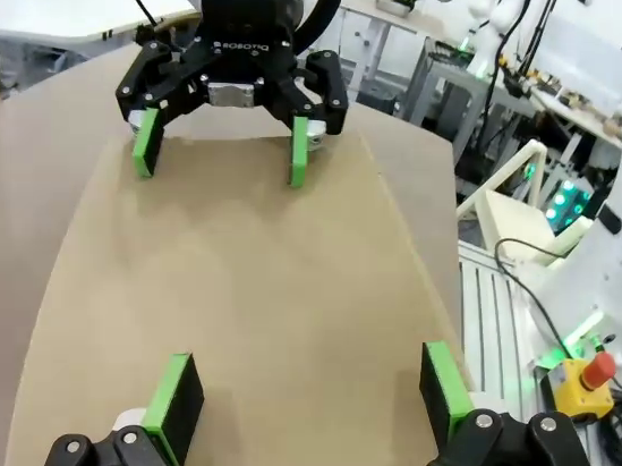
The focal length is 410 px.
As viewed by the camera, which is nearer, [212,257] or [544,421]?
[544,421]

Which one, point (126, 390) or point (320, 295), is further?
point (320, 295)

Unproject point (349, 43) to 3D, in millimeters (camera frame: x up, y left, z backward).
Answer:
(1643, -337, -3299)

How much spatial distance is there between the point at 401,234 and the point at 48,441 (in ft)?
0.62

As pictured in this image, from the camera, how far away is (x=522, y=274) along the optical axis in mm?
645

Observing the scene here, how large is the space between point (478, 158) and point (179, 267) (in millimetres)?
2375

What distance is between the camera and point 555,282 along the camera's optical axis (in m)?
0.55

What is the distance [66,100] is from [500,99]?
201.7cm

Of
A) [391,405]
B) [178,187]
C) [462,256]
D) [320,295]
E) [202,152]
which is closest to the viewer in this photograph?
[391,405]

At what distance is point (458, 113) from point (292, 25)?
225.6cm

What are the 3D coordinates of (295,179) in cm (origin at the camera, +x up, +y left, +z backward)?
(3.1, 0.9, -23.5)

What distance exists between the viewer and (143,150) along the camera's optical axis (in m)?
0.22

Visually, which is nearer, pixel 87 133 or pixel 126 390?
pixel 126 390

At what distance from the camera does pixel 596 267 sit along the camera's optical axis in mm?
477

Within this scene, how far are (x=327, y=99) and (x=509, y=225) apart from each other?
0.78 meters

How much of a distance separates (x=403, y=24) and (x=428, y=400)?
205.1cm

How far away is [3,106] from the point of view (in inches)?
15.93

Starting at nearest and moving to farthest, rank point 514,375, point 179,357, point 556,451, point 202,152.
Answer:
point 556,451 → point 179,357 → point 202,152 → point 514,375

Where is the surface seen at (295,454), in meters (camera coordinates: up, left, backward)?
(-0.078, 0.005, -0.131)

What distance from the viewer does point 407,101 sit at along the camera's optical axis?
7.779 feet

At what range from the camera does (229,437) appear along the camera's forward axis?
0.437 ft

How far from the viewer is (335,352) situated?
0.16 m

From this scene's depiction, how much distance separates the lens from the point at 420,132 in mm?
644
